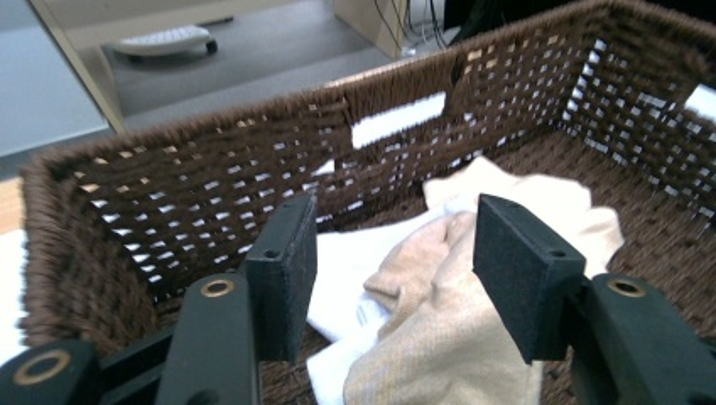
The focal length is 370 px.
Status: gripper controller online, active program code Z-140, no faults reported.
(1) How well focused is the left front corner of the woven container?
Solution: The left front corner of the woven container appears blurred.
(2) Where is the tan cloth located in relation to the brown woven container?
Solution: The tan cloth is inside the brown woven container.
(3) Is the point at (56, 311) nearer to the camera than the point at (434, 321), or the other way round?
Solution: The point at (56, 311).
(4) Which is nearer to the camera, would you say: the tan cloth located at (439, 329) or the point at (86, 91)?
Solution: The tan cloth located at (439, 329).
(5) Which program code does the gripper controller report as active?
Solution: Z-140
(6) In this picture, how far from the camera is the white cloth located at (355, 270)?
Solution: Roughly 228 mm.
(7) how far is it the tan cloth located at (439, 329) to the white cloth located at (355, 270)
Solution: Roughly 86 mm.
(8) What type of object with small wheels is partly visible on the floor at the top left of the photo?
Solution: The base of an office chair
